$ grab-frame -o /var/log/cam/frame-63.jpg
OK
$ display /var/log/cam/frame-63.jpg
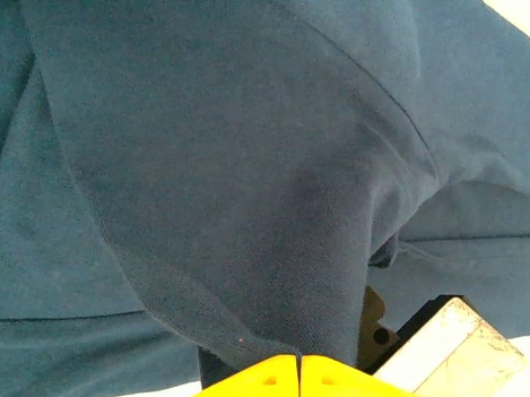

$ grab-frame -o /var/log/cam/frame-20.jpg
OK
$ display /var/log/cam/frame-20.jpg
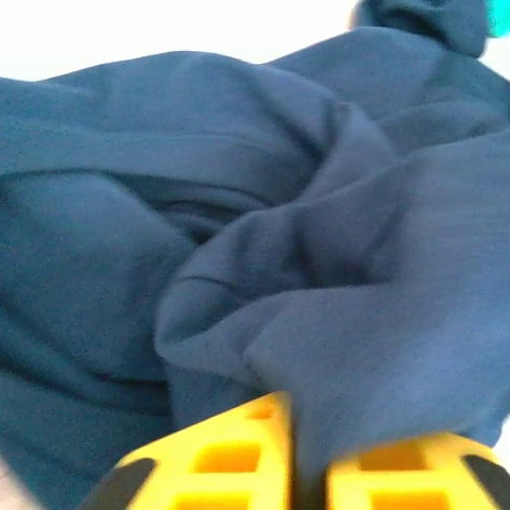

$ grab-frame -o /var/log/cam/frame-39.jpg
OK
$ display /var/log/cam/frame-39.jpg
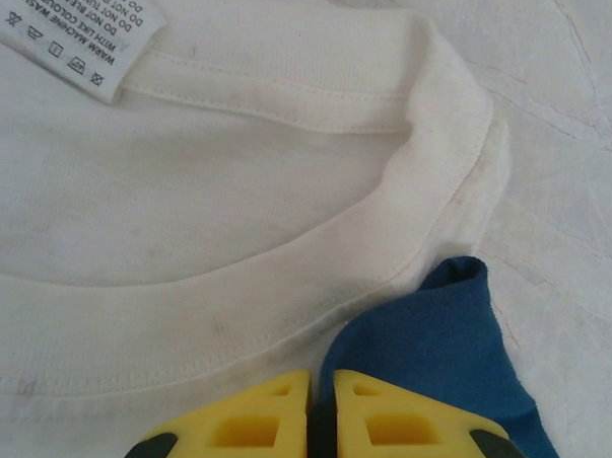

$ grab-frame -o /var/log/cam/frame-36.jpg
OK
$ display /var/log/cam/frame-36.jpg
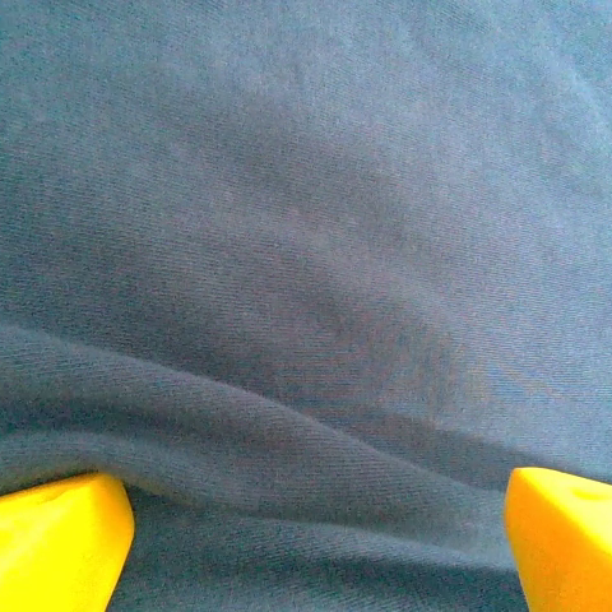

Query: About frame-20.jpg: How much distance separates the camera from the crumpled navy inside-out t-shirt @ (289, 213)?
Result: About 14.2 cm.
